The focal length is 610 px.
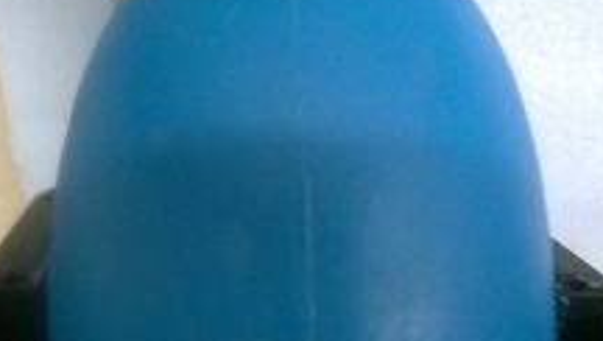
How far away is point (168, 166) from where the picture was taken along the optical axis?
6.7 cm

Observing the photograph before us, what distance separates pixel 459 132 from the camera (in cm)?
7.4

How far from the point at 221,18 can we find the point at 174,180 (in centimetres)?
2.1

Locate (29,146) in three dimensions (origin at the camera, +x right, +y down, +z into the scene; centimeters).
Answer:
(-17.7, -1.6, 37.2)

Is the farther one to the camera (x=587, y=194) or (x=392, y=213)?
(x=587, y=194)

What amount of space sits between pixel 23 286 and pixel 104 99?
26 millimetres

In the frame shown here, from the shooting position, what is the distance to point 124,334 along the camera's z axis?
64mm

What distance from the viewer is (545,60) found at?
1.205 ft

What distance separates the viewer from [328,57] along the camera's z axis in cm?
7.3

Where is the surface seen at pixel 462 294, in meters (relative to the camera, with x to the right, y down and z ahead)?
(0.017, 0.014, 0.069)

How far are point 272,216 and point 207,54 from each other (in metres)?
0.02

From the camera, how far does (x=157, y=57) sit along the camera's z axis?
0.07 m

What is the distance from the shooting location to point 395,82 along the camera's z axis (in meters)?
0.07

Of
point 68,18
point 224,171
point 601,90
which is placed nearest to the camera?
point 224,171

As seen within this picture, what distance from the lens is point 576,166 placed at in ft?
1.27

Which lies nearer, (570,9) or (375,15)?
(375,15)

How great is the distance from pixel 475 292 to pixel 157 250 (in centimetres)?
3.6

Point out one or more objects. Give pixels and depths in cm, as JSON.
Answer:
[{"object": "blue bottle", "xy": [300, 191], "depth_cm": 6.7}]
